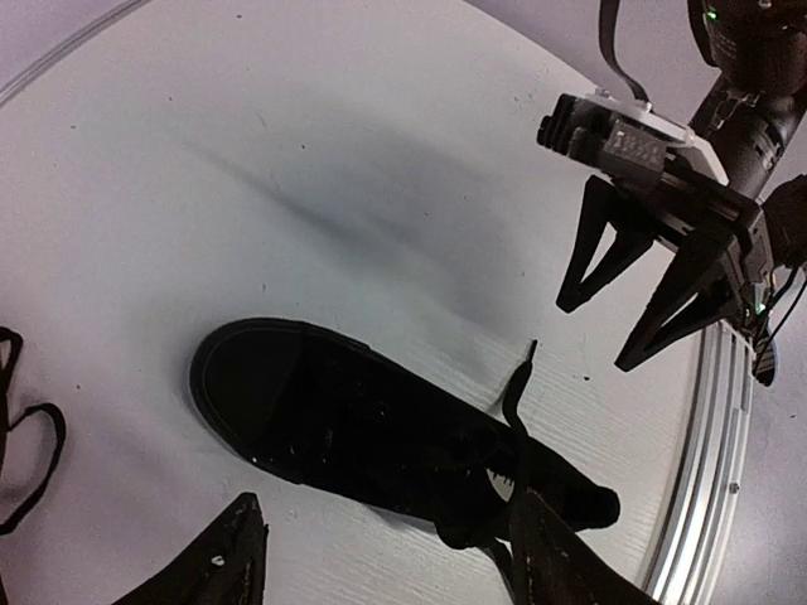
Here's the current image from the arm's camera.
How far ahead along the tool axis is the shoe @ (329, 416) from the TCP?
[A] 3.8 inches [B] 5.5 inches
A
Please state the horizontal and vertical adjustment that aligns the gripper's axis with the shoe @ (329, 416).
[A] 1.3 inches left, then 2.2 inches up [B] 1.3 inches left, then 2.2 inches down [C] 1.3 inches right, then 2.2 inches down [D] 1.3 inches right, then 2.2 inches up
B
